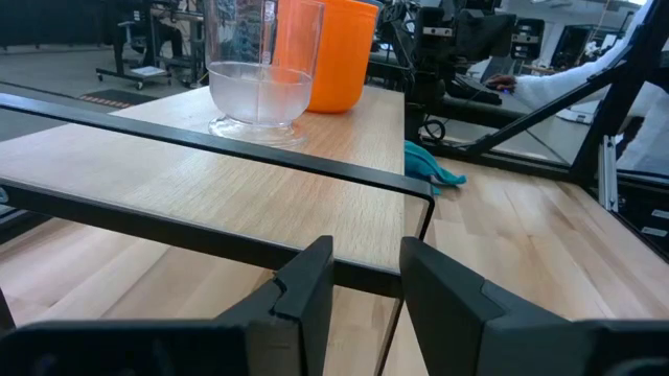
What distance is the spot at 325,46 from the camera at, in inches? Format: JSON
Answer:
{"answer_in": 11}
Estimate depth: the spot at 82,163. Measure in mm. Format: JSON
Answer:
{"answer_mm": 155}
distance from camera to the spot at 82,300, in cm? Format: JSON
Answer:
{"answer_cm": 28}
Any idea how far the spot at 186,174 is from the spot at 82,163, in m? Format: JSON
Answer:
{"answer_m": 0.05}
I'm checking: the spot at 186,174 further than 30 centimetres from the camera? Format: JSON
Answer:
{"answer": false}
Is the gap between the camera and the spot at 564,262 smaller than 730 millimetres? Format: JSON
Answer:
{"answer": true}
